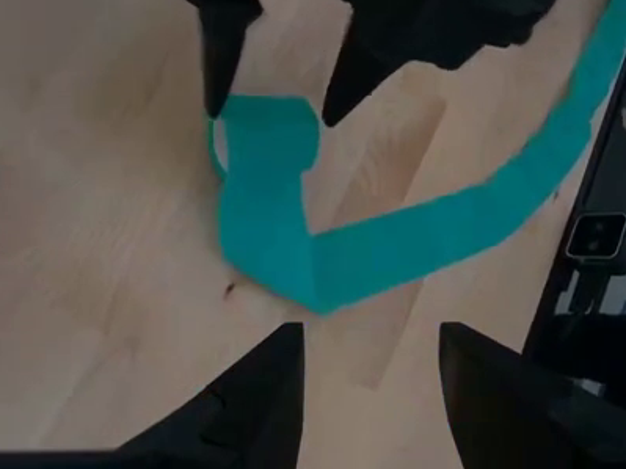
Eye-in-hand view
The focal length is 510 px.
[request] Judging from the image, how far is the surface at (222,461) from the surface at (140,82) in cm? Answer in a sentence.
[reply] The distance is about 25.8 centimetres.
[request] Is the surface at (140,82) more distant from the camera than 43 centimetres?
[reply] no
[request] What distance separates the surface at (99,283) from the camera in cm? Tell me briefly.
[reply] About 25.7 centimetres from the camera.
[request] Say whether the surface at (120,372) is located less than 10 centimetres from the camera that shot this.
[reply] no
